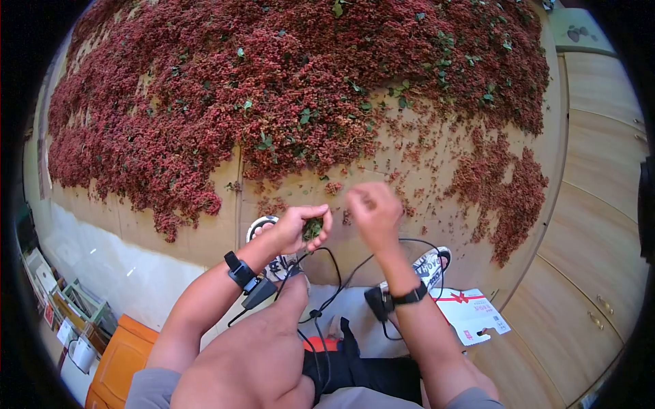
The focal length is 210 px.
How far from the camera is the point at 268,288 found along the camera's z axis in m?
0.331

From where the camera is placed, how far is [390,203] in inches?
13.25

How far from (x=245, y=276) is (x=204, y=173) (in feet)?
0.907

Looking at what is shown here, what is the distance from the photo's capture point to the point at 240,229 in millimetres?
485

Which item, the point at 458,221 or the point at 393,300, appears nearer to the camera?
the point at 393,300

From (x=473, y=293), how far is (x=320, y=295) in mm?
651

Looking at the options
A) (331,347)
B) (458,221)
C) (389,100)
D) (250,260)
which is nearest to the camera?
(250,260)

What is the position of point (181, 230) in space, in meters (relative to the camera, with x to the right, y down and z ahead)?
(-0.434, 0.057, 0.477)

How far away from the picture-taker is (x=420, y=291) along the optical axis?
31.9cm

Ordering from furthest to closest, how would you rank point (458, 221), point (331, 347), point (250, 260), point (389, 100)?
point (458, 221), point (331, 347), point (389, 100), point (250, 260)

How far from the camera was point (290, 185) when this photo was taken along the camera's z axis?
0.478m

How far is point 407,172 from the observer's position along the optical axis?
1.632 feet

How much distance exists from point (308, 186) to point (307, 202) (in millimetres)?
38

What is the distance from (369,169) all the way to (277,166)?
0.690 ft

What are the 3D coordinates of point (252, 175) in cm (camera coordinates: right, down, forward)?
(-18.0, -7.6, 43.0)

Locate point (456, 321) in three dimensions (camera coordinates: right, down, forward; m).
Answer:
(0.381, 0.350, 0.511)

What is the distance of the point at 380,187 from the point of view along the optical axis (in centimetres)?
36.4

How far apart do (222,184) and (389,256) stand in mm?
400

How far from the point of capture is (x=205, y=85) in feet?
1.123

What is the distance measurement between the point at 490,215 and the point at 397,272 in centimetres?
49.6

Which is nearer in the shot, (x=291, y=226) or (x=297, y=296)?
(x=291, y=226)

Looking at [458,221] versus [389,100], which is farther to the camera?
[458,221]

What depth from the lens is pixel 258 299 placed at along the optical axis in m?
0.322
